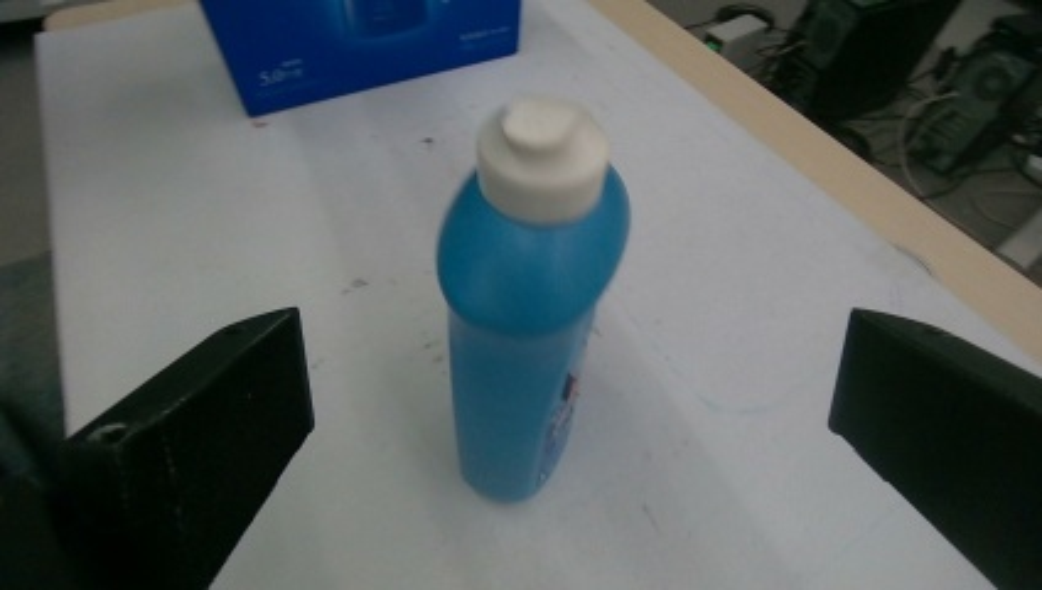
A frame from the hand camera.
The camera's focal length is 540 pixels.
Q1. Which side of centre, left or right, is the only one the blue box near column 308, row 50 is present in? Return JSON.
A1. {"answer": "left"}

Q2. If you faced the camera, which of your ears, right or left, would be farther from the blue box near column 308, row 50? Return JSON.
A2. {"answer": "left"}

